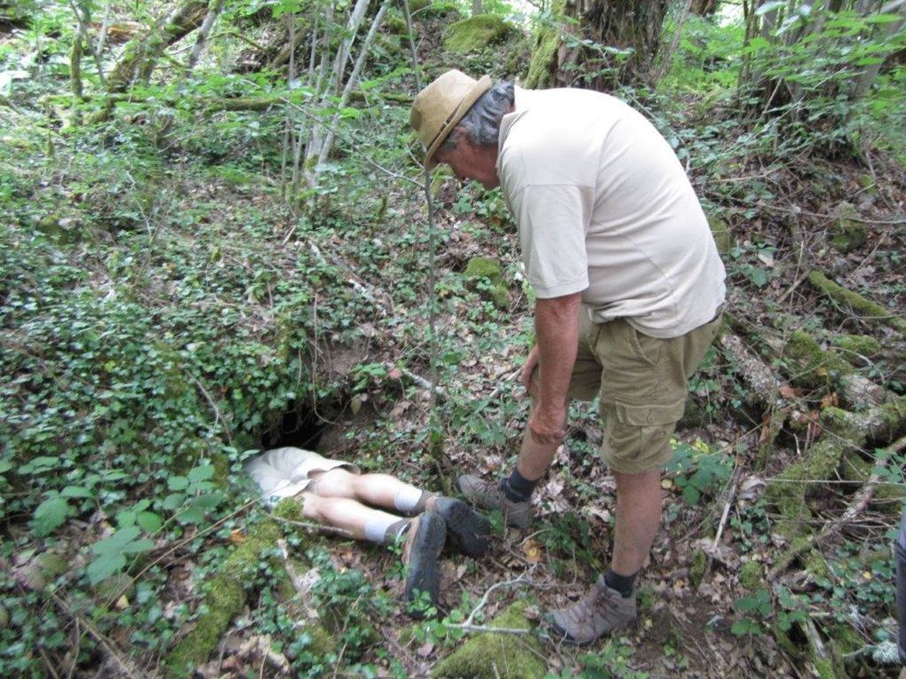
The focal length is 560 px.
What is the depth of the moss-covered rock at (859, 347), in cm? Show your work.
Opposite edges: (832, 339), (881, 351)
Real size ~ 36.3 cm
Size in the image = sqrt((881 - 832)**2 + (351 - 339)**2) = 50 px
Distance from the camera = focal length * real size / size in the image = 560 * 36.3 / 50 = 406.6 cm
